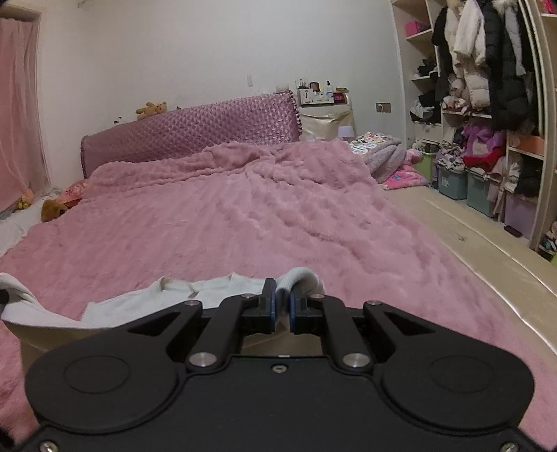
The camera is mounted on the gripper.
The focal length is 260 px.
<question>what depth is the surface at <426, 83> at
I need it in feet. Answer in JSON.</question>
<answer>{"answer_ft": 6.5}</answer>
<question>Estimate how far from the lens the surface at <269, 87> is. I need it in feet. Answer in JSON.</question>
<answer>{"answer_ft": 7.0}</answer>
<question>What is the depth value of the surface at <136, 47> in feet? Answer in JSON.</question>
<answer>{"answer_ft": 5.8}</answer>
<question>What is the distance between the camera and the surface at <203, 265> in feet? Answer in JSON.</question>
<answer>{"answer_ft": 1.9}</answer>
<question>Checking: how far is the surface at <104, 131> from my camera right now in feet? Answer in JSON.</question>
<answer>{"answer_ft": 6.4}</answer>
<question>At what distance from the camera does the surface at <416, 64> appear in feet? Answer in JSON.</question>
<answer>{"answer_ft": 6.7}</answer>
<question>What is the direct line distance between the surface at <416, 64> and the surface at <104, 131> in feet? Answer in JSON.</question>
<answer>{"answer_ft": 10.4}</answer>
